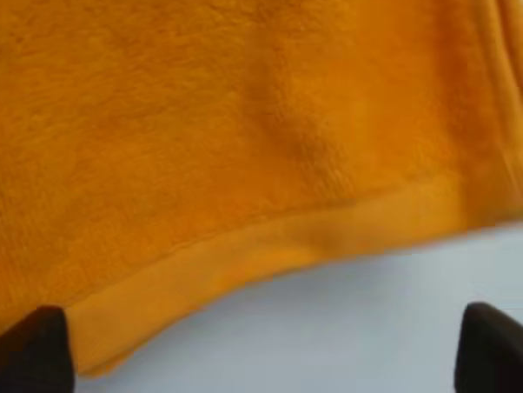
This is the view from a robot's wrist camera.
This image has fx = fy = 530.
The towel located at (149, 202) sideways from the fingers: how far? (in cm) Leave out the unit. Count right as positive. -2.7
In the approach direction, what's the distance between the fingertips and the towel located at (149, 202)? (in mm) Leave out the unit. 28
